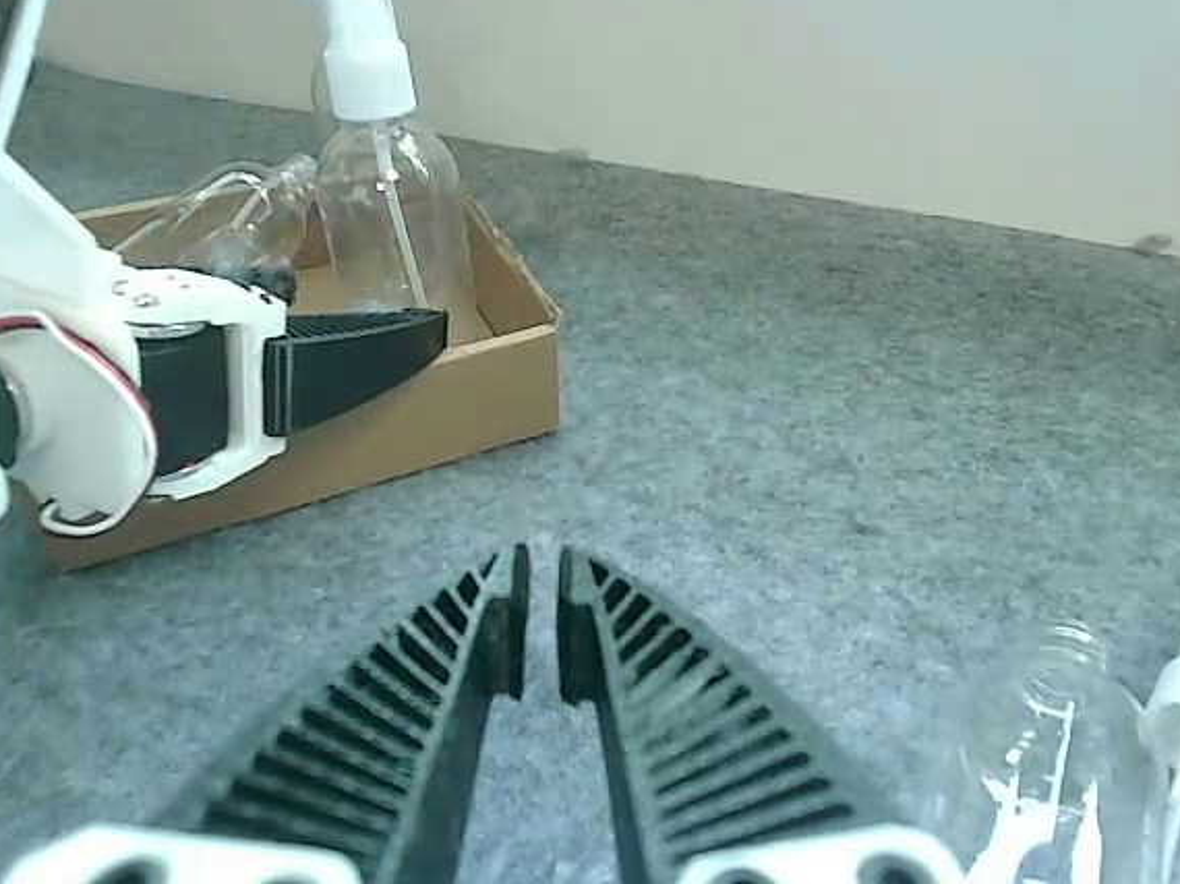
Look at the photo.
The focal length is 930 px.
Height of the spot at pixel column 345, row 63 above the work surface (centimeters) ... 11.8
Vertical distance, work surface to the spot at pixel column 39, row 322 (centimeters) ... 9.6
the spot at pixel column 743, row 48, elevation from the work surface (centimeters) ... 6.3
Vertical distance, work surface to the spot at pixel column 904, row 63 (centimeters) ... 6.3
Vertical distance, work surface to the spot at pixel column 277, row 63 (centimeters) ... 2.3
